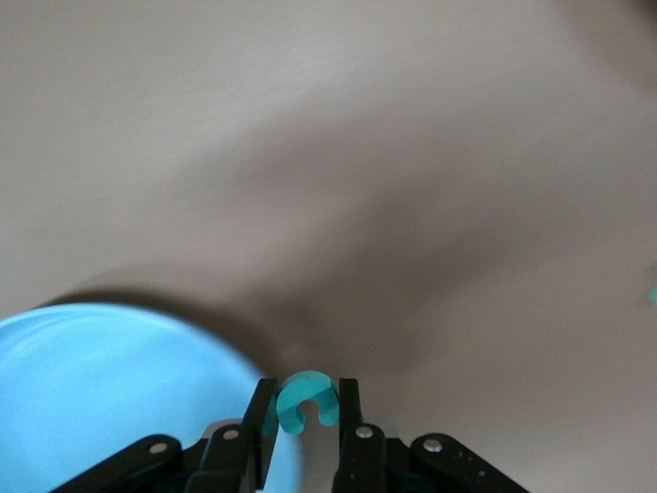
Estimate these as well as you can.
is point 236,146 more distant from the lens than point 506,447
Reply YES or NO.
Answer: NO
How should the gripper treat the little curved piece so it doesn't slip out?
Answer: Hold it firmly by its sides
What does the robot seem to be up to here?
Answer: Picking up or moving a small item
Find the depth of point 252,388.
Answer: Roughly 21.1 centimeters from the viewpoint.
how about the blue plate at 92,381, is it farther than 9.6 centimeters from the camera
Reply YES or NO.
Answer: YES
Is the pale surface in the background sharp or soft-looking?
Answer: Soft and slightly blurry
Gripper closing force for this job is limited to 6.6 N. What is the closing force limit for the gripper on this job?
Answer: The gripper's closing force is limited to 6.6 N.
